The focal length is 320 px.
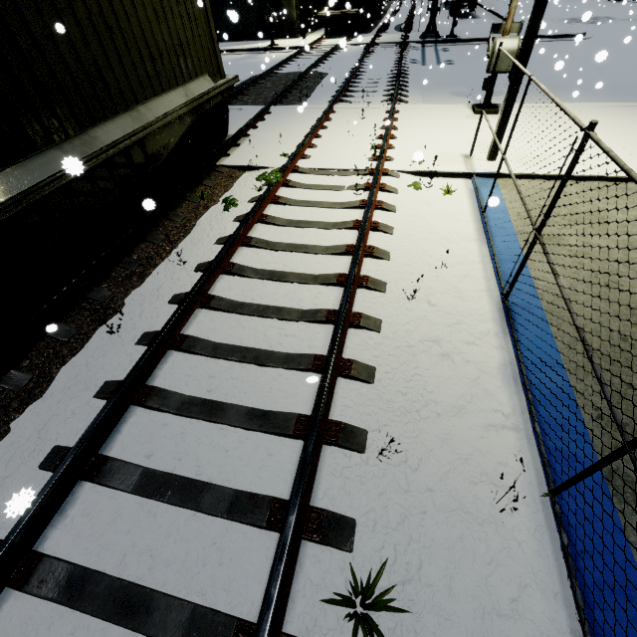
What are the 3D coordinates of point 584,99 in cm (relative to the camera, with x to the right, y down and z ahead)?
(917, -756, 1097)

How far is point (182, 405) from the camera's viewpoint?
341 centimetres

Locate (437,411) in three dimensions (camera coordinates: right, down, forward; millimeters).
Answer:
(1246, 975, 3338)

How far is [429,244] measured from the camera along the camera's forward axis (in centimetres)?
541

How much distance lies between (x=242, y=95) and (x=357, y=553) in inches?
637

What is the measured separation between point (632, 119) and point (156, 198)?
12372mm

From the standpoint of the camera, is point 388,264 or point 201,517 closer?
point 201,517

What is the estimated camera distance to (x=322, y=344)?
12.7ft

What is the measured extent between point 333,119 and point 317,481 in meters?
10.6

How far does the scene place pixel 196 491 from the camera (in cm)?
281

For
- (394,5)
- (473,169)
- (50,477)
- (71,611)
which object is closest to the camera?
(71,611)

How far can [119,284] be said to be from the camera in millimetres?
5066

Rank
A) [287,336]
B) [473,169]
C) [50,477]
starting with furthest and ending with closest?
[473,169] > [287,336] > [50,477]

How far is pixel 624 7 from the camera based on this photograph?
97.5 ft

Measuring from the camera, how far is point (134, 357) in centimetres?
392

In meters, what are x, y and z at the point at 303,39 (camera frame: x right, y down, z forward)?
(-1.21, -21.82, 24.89)

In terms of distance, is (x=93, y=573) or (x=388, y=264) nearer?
(x=93, y=573)

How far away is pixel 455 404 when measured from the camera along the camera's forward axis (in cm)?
338

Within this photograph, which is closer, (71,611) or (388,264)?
(71,611)

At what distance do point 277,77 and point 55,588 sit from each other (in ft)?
64.7

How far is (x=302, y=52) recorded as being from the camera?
66.8 feet

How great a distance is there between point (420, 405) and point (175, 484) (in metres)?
2.49

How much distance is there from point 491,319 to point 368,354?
1.76m
